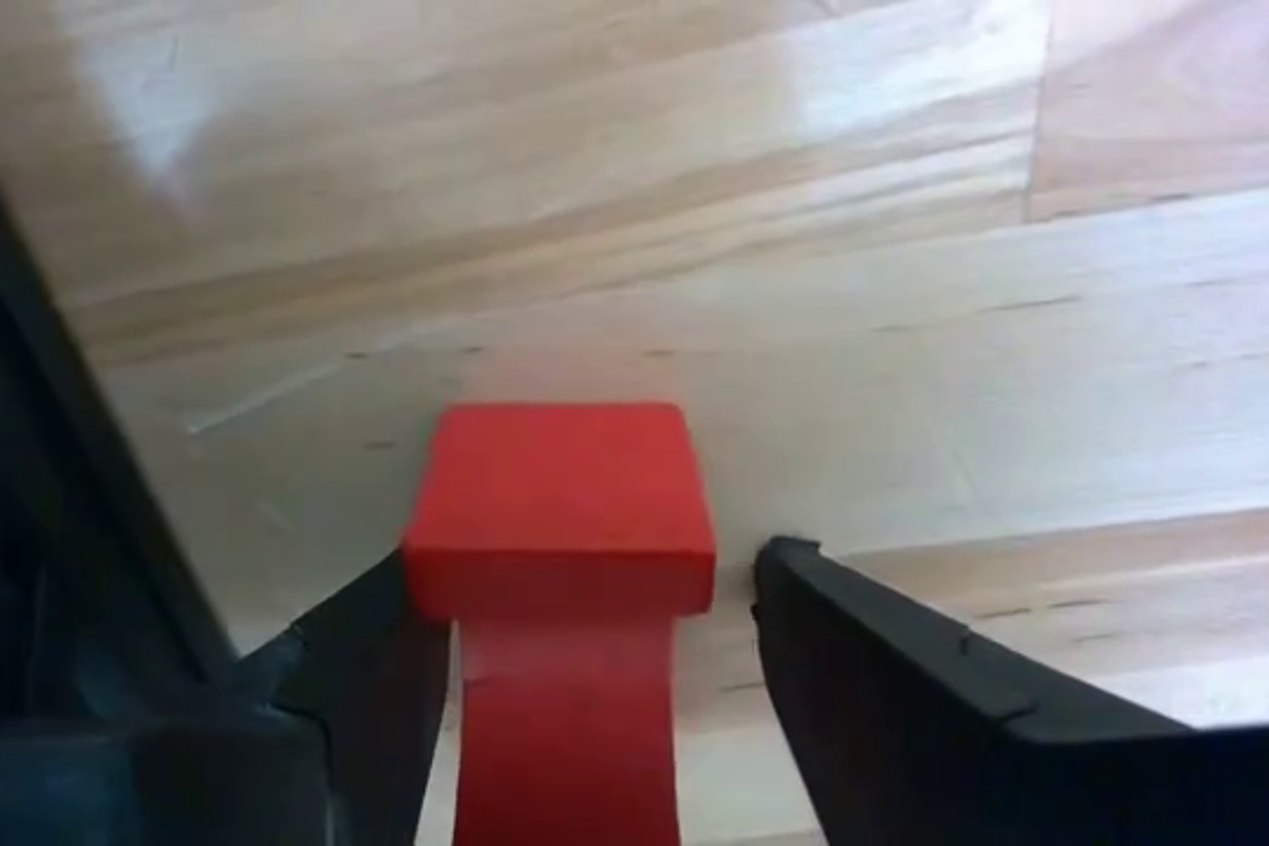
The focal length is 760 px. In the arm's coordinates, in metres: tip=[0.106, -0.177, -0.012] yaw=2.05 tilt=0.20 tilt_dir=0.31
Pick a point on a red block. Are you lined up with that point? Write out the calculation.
Red block: at (558, 544)
Spot straight below the gripper: (605, 562)
Offset right in the picture: about -0.006 m
Offset up in the picture: about 0.025 m
Picture right, in the arm's axes = (cos(yaw), sin(yaw)) = (cos(2.05), sin(2.05)) = (-0.461, 0.887)
Picture up, in the arm's axes = (-sin(yaw), cos(yaw)) = (-0.887, -0.461)
Move = offset right * picture right + offset up * picture up = -0.006 * (-0.461, 0.887) + 0.025 * (-0.887, -0.461) = (-0.019, -0.017) m
Goal = tip + move = (0.106, -0.177) + (-0.019, -0.017) = (0.087, -0.194) m
Length of the move = sqrt((-0.019)^2 + (-0.017)^2) = 0.025 m
Lined up (within 0.02 m)? 0.025 >= 0.02, so no
